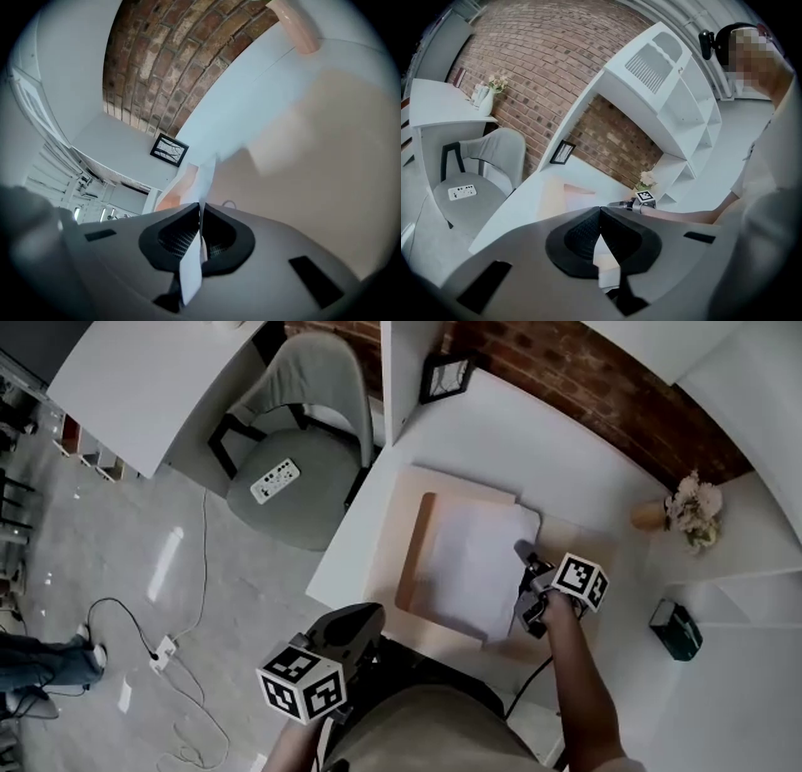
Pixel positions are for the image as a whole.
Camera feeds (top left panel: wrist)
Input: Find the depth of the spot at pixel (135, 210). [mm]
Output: 1676 mm.
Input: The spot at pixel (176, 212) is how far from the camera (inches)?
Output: 3.3 in.
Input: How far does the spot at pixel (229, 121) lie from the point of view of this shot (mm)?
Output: 236 mm.
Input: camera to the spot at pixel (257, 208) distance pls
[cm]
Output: 9.2 cm.
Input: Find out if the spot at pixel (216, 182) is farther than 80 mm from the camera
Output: Yes.
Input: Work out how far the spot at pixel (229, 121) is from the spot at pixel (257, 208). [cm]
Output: 21.3 cm.
